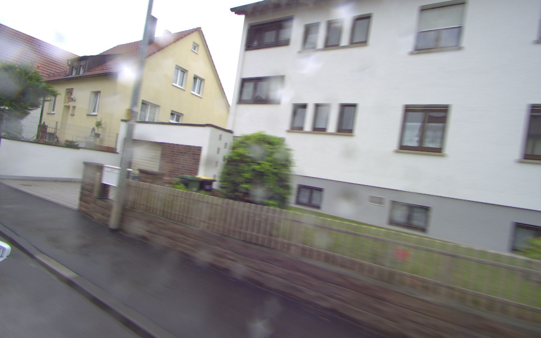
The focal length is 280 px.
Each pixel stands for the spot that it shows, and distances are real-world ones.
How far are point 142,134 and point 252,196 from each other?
33.6 feet

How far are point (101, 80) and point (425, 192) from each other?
666 inches

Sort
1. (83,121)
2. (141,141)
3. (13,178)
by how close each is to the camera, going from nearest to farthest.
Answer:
(13,178) < (141,141) < (83,121)

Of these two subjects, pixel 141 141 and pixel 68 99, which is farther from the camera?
pixel 68 99

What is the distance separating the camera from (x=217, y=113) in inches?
826

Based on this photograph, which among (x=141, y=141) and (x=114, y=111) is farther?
(x=114, y=111)

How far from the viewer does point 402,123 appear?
786cm

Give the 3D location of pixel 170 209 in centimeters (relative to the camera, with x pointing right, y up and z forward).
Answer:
(-175, -55, 482)

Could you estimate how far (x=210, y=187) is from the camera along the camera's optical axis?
9.50 meters

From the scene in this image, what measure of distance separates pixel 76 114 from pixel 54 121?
327cm

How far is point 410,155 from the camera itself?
7544mm

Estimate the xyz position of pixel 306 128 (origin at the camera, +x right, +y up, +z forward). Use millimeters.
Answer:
(1179, 1531, 9284)

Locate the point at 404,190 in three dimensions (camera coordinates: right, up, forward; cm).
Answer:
(361, -36, 757)

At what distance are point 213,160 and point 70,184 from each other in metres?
6.02

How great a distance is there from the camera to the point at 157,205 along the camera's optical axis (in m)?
4.97

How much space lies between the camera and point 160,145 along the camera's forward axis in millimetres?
12242

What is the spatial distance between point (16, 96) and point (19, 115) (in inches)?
28.0

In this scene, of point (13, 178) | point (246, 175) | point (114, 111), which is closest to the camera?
point (246, 175)

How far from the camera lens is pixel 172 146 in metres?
11.3

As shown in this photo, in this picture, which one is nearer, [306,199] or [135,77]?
[135,77]

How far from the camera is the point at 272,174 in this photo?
403cm

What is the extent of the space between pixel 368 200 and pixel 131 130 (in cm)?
631

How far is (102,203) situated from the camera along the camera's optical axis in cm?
570
